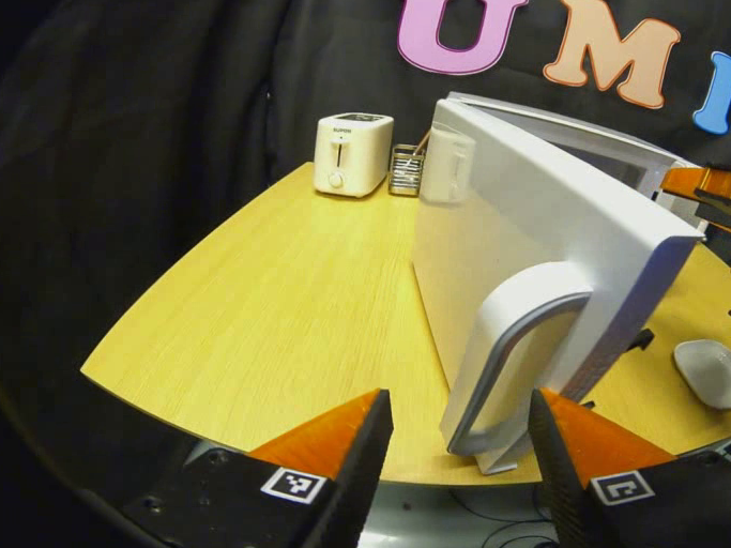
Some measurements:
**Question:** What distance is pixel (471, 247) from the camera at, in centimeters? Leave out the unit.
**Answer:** 22.2

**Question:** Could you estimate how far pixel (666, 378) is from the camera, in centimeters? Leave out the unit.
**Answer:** 26.3

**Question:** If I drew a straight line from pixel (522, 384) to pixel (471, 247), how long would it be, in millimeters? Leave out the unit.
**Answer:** 113

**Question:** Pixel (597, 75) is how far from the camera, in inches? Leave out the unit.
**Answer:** 20.9

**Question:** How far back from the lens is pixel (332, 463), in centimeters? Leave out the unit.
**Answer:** 9.2

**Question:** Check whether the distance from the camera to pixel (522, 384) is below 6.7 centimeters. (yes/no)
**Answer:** No

